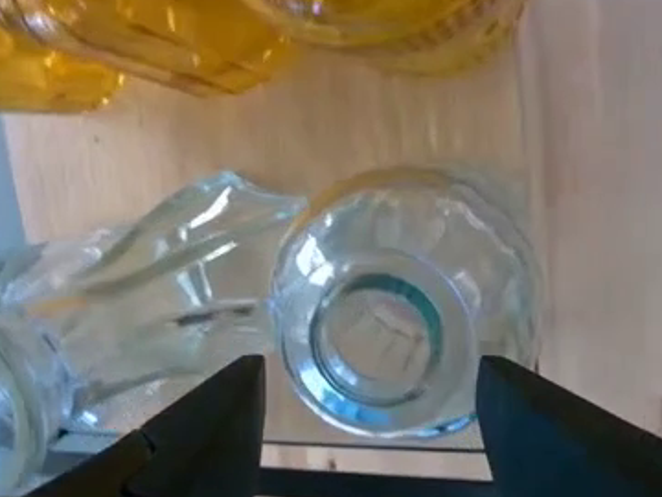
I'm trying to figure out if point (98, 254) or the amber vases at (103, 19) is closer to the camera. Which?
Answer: amber vases at (103, 19)
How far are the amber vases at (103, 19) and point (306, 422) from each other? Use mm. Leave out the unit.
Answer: 151
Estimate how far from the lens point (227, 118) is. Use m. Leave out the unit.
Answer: 0.211
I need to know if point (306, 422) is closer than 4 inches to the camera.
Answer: No
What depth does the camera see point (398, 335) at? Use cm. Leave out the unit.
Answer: 10.3
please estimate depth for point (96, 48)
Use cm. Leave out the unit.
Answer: 14.2
